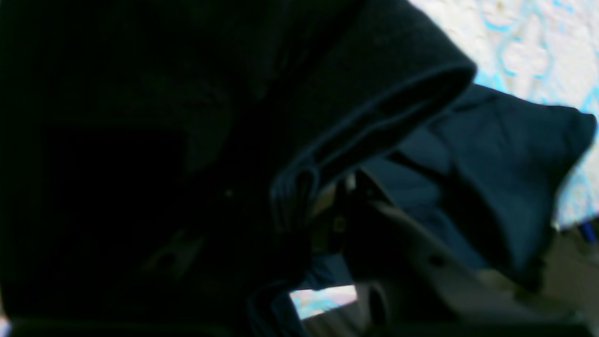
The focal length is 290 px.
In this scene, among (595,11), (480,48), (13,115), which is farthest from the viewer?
(595,11)

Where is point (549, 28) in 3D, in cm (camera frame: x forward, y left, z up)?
(31.3, -28.2, 15.8)

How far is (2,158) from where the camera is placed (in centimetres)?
13.2

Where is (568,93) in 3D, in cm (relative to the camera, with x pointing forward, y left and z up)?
(35.0, -33.9, 9.5)

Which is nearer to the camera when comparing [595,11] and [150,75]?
[150,75]

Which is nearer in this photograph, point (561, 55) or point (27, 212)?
point (27, 212)

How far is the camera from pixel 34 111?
13.2cm

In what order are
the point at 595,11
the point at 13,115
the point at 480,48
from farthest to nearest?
1. the point at 595,11
2. the point at 480,48
3. the point at 13,115

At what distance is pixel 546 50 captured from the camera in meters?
0.32

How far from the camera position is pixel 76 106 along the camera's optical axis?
0.452ft

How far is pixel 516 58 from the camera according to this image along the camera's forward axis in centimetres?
30.3

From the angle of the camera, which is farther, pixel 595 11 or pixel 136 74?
pixel 595 11

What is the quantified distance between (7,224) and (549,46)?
19.24 inches

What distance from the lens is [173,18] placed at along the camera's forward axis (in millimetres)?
148

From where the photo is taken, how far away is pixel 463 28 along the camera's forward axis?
268 millimetres

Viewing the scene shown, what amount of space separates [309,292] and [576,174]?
1.450 ft

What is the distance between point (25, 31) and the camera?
0.12m

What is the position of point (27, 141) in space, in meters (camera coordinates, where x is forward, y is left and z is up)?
(0.132, 0.122, 0.012)

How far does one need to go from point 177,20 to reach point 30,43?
2.46 inches

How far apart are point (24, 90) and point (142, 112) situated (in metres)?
0.05

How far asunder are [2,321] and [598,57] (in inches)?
24.70

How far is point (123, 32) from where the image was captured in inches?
5.59

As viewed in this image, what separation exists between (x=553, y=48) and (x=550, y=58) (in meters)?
0.01
